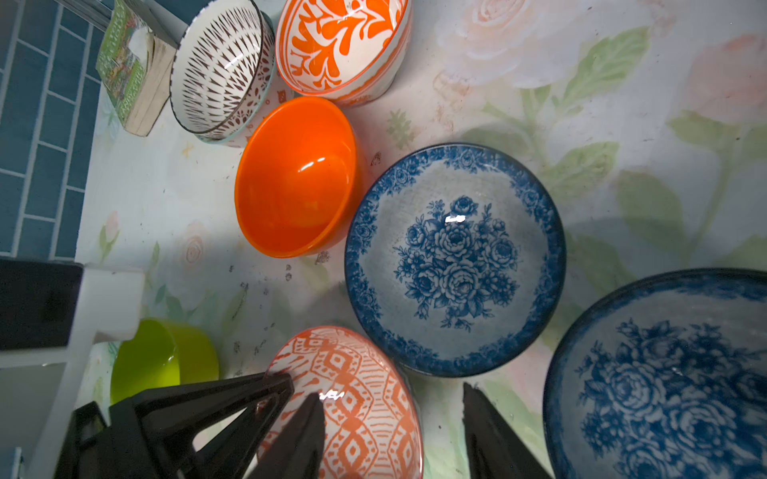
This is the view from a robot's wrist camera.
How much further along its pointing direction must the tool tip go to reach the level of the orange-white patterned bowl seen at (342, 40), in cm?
22.7 cm forward.
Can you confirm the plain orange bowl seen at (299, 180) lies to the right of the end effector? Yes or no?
no
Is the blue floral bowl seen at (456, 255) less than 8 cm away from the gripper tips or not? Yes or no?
no
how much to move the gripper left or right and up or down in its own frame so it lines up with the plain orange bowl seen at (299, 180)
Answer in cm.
You'd move 7.9 cm left and 3.2 cm up.
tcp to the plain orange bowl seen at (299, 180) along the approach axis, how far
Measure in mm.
About 172 mm along the axis.
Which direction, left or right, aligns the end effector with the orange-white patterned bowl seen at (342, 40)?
Pretty sure it's left.
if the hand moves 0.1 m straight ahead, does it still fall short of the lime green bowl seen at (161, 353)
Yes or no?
yes
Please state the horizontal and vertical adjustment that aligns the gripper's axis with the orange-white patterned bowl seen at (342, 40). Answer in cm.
Go 4.3 cm left and 13.5 cm up.
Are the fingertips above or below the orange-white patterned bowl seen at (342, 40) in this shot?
In the shot, the fingertips are below the orange-white patterned bowl seen at (342, 40).
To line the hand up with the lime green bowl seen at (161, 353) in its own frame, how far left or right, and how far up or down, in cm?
The gripper should go 24.1 cm left and 13.2 cm down.
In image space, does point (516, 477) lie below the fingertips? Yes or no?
Yes.
